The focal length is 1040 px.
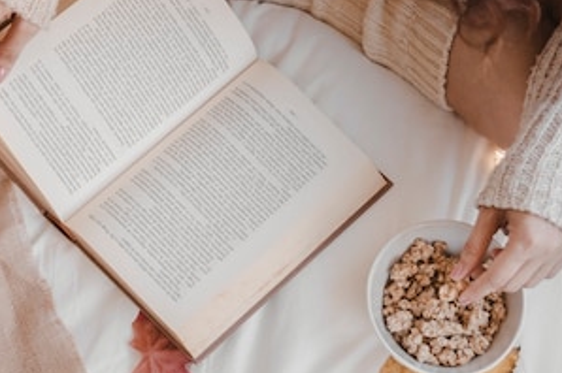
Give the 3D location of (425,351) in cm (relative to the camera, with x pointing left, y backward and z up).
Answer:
(-14, -104, -17)

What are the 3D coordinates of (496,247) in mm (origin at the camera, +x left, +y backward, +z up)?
(-221, -1069, -63)

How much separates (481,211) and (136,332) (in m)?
0.39

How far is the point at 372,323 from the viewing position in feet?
3.49

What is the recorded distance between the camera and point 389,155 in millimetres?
1186

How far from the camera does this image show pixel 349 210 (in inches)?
44.8

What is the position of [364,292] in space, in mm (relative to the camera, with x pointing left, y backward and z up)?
(-92, -1138, -117)

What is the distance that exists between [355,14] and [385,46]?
0.17 feet

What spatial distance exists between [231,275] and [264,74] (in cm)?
24

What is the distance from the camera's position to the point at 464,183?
117cm

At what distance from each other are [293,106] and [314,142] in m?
0.05

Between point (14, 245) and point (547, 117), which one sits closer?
point (547, 117)

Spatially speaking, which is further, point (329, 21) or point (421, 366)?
point (329, 21)

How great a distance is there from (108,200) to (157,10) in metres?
0.21

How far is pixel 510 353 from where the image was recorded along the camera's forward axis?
110 centimetres

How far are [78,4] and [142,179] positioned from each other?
20 cm

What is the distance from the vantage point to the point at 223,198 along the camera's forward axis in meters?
1.12

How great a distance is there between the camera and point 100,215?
1098 millimetres

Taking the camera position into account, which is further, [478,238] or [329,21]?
[329,21]

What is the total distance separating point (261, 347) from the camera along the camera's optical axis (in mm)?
1114

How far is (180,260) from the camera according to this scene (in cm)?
109
